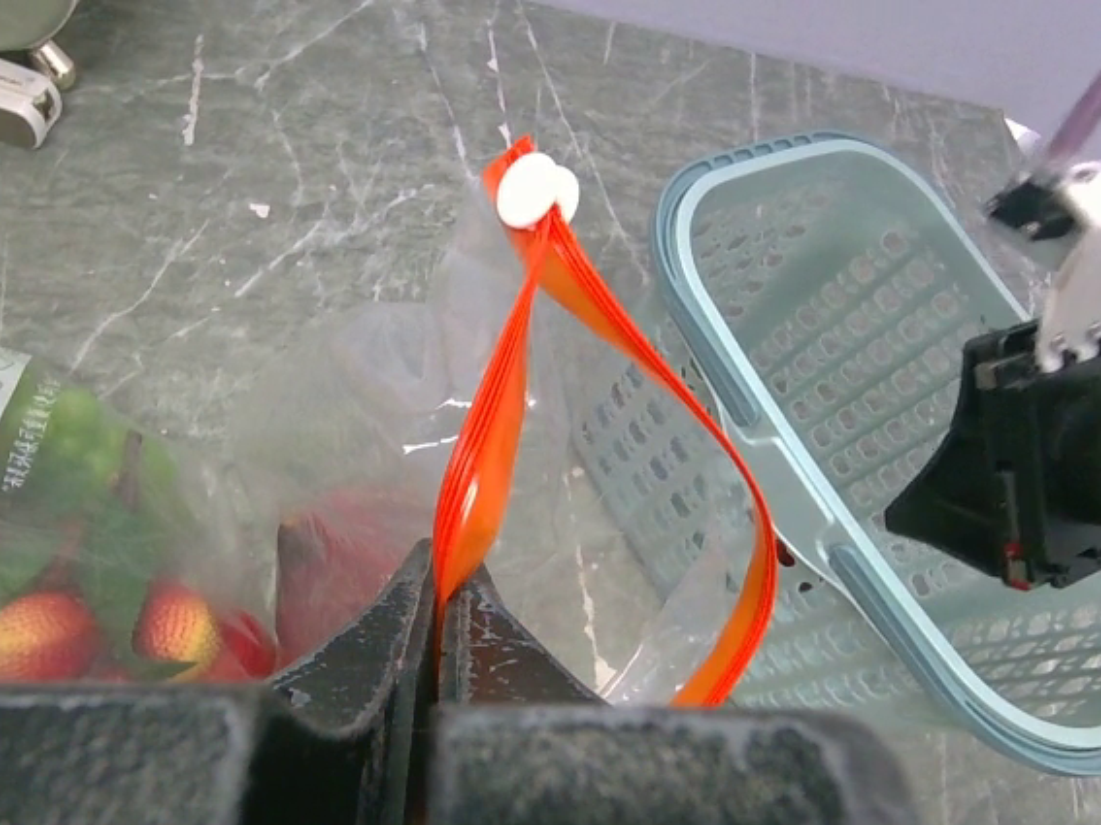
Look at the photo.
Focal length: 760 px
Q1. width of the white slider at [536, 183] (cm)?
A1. 1.7cm

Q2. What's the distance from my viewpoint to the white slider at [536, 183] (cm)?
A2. 15.3cm

